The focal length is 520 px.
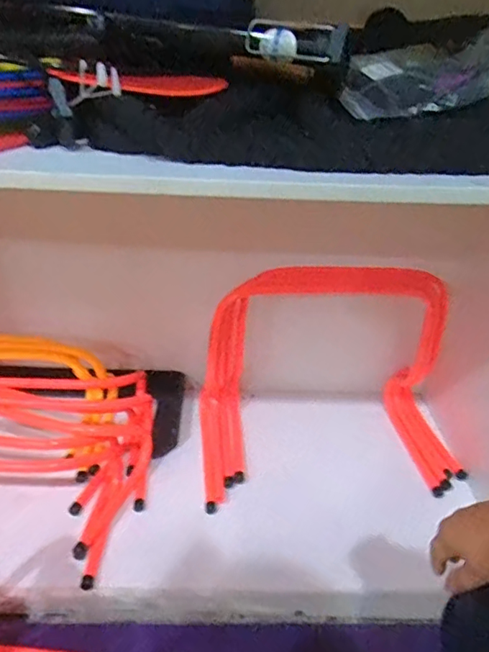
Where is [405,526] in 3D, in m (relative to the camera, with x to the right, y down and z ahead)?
(0.319, 0.396, 1.032)

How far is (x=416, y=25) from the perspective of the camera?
2.829ft

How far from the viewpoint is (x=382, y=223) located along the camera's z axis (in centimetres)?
106.4

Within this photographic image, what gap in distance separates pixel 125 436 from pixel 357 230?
0.658 m

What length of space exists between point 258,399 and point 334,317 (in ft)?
0.961

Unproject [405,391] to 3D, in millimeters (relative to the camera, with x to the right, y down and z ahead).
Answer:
(390, 157, 1260)

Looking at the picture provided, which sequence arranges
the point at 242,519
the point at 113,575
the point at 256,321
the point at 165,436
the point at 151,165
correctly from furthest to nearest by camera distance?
the point at 256,321 → the point at 165,436 → the point at 242,519 → the point at 113,575 → the point at 151,165

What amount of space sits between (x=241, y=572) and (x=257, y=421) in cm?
35.4

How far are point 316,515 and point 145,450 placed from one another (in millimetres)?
376

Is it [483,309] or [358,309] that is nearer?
[483,309]

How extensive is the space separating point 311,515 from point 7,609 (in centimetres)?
57.8

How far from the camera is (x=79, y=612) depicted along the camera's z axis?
92.2 centimetres

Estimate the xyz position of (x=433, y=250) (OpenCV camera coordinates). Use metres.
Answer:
(0.395, -0.157, 1.091)

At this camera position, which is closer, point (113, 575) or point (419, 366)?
point (113, 575)

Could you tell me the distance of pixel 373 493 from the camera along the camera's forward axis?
1.096 meters

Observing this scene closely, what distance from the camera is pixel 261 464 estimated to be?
1108mm

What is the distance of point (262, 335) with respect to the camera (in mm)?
1323

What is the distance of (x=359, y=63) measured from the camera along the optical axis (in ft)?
2.259

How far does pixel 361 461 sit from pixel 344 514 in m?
0.143

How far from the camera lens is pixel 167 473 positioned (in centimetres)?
107.2

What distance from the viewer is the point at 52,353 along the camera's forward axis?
1100mm

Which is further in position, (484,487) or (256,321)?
(256,321)

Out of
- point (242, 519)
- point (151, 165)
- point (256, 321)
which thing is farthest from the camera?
point (256, 321)
